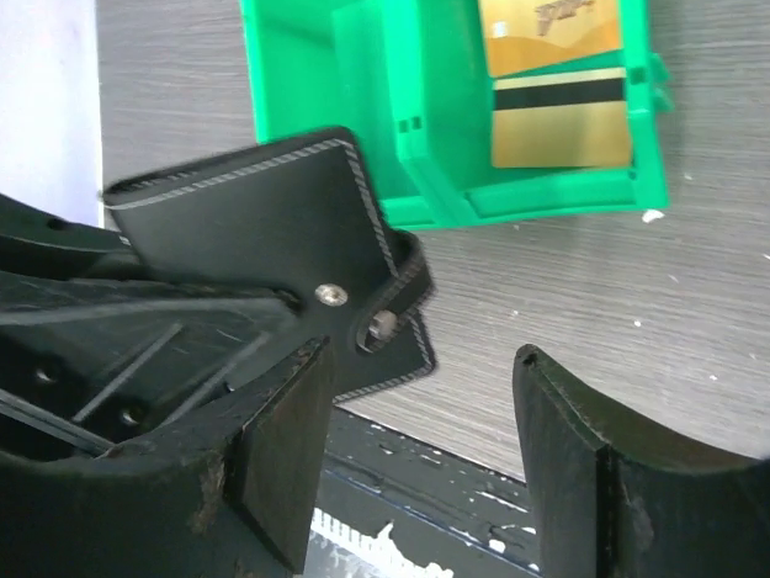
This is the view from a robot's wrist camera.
The straight-line distance between the gripper tips and the green bin at (367, 56) is 0.304 meters.
Straight-line range from the fingertips to the black snap-closed card holder at (255, 217): 0.063 meters.
